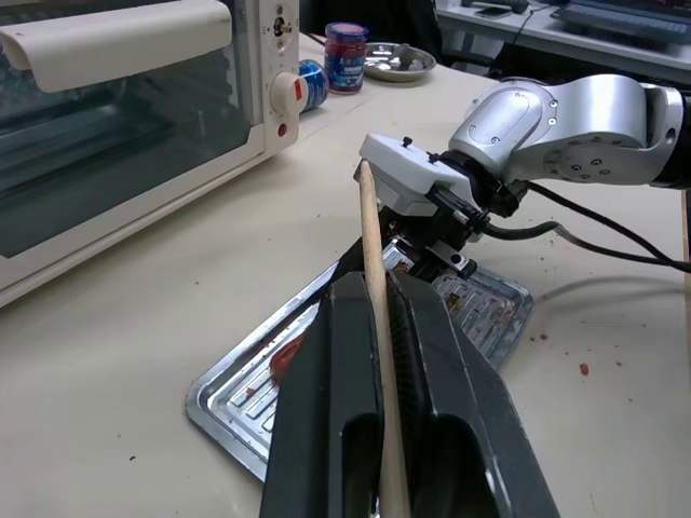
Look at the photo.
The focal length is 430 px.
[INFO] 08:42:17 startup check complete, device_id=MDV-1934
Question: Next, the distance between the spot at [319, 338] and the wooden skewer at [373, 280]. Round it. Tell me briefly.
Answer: Approximately 1 in.

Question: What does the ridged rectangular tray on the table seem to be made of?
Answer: Shiny metal

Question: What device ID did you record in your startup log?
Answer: The device ID in the log is MDV-1934.

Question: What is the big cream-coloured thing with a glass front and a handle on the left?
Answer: A toaster oven

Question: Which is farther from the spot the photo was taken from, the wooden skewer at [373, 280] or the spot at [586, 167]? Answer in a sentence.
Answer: The spot at [586, 167] is the farther one.

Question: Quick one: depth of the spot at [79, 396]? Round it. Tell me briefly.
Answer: Depth: 9 in.

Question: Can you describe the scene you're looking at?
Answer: My dark gripper jaws are in the foreground with a long, thin stick between them, above a rectangular tray on a pale tabletop. Another robot arm reaches in from the right, and an oven stands on the left. Further back are a jar, a blue container and a shallow bowl, with a few reddish specks on the table.

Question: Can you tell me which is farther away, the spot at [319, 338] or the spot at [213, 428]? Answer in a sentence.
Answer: The more distant is the spot at [213, 428].

